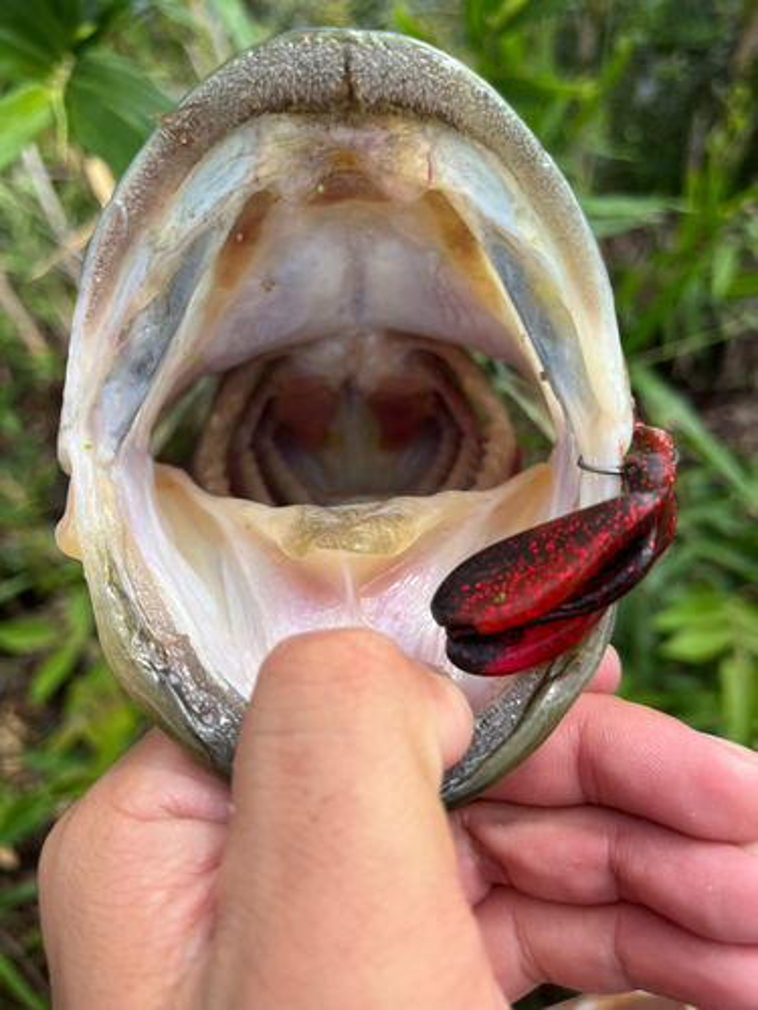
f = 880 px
1. Camera-to-glitter speckled lure at <560, 570> range?
around 12.1 cm
2. which is nearer, the surface at <310, 802> or the surface at <87, 865>
the surface at <310, 802>
3. Give the depth of the surface at <639, 528> relative to the camera.
around 12.2 cm
4. Could you tell me how far apart the surface at <639, 528> and the glitter speckled lure at <560, 570> really are?
around 1.3 cm
